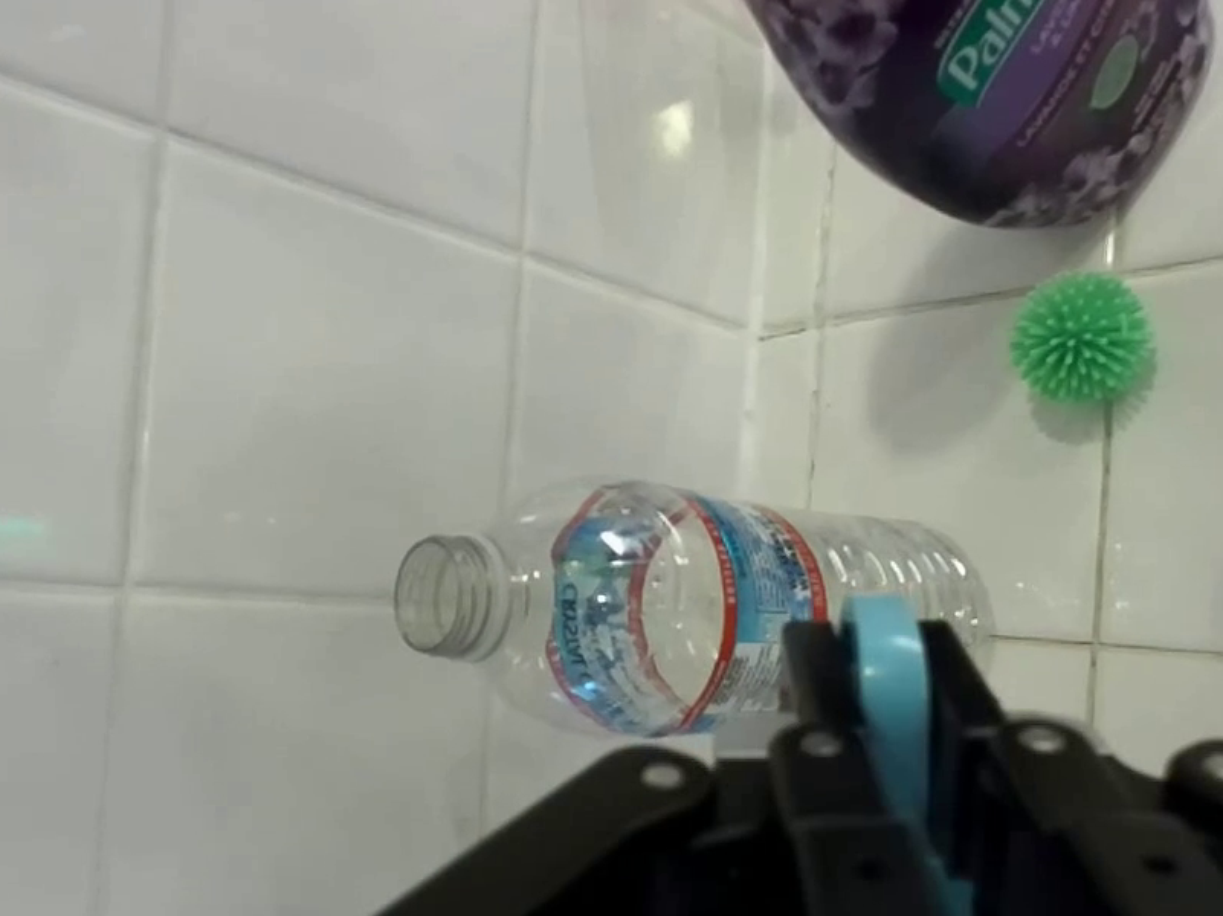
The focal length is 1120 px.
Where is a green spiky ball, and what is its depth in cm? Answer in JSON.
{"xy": [1084, 348], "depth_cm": 31.8}
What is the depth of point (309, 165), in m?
0.305
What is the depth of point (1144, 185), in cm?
33.7
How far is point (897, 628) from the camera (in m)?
0.154
